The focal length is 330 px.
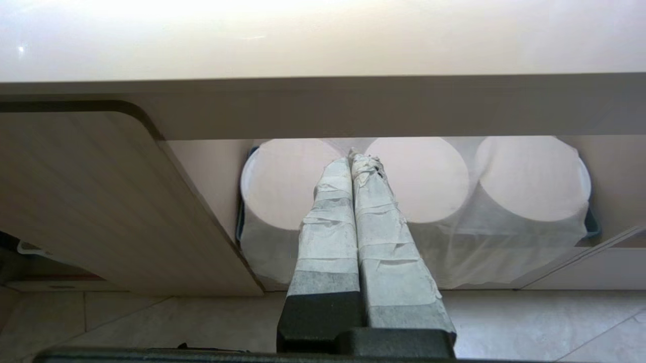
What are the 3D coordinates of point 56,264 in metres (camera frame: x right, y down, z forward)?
(-0.885, 0.267, 1.062)

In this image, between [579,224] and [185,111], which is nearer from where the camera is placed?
[185,111]

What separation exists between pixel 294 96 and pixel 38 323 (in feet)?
4.156

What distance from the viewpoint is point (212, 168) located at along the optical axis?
1.850 feet

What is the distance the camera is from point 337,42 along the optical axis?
320mm

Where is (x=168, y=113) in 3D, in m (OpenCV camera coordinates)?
(-0.164, -0.075, 0.341)

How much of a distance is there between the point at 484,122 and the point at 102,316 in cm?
123.6

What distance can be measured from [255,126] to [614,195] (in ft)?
2.422

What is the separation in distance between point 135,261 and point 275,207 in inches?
14.39

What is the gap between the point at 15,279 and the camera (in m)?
1.009

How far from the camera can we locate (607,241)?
68.5 cm

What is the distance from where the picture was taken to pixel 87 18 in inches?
13.73

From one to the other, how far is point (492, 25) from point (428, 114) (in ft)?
0.368

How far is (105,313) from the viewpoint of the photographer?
1047 millimetres

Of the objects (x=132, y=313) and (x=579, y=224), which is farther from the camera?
(x=132, y=313)

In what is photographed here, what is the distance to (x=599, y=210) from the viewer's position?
2.242ft

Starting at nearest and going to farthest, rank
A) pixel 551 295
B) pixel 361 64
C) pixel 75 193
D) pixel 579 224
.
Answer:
pixel 361 64
pixel 75 193
pixel 579 224
pixel 551 295

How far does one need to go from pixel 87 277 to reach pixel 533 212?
125.7 centimetres

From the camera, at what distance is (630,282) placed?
0.981 m

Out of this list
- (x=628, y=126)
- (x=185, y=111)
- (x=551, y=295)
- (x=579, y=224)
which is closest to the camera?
(x=185, y=111)

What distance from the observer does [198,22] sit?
13.41 inches

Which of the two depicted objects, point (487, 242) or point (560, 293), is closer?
point (487, 242)

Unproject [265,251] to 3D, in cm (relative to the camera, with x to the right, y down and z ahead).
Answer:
(-12.8, 14.9, 71.6)
